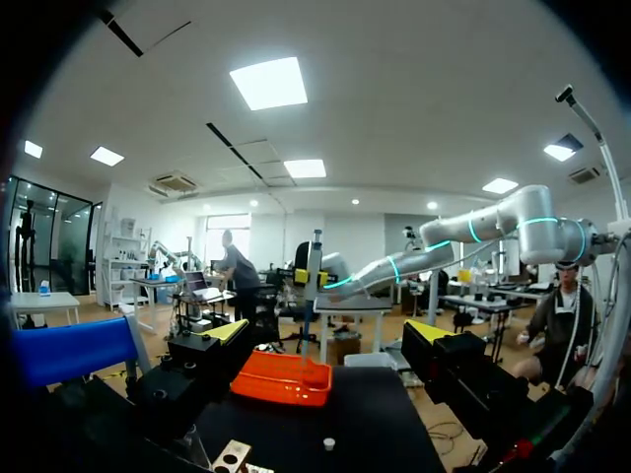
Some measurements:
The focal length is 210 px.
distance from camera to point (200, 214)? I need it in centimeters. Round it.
536 centimeters
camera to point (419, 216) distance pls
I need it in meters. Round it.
5.43 meters
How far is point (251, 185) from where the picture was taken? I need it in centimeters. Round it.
388 centimeters
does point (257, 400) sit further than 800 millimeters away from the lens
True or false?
false
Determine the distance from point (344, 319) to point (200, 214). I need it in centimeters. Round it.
493 centimeters
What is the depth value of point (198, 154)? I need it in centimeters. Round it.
240 centimeters
